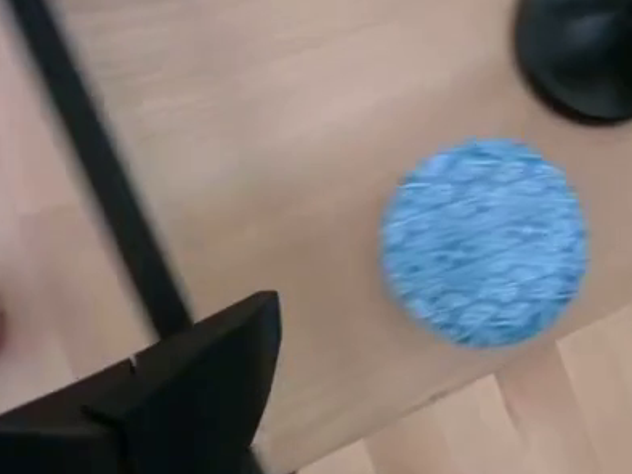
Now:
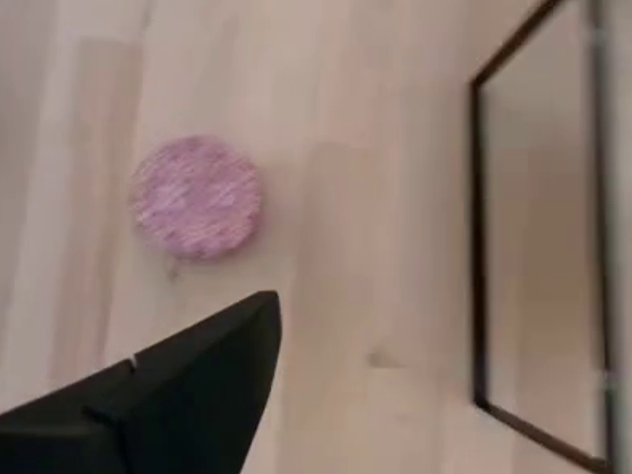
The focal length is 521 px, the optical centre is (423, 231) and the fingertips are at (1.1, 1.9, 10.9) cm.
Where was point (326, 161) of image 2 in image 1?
[40, 234]
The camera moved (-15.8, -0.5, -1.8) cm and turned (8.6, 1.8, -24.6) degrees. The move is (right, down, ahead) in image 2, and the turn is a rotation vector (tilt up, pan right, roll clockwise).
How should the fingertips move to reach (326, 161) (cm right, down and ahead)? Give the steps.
Same point in image 1: (40, 234)
Lens distortion: small
Without the rotation = (40, 234) rotated by (-8.6, -1.8, 24.6) degrees = (37, 145)
Shift in x = 37 − 326 = -289 px
Pixels from centre = 37 − 423 = -386 px
Depth = (focal length × move right − pixels from centre × move ahead) ÷ shift = (521 × (-15.8) − (-386) × (-1.8)) ÷ (-289) = (-8231.8 − 694.8) ÷ (-289) = -8926.6 ÷ (-289) = 30.9 cm
Right of the camera = (x − centre x) × depth ÷ focal length = (326 − 423) × 30.9 ÷ 521 = -5.8 cm
Down from the camera = (y − centre y) × depth ÷ focal length = (161 − 231) × 30.9 ÷ 521 = -4.2 cm
Offset = (right, down, depth) − fingertips = (-5.8, -4.2, 30.9) − (1.1, 1.9, 10.9) = (-6.9, -6.1, 20.0) cm
If I closed now, would that point be between the fingertips? no
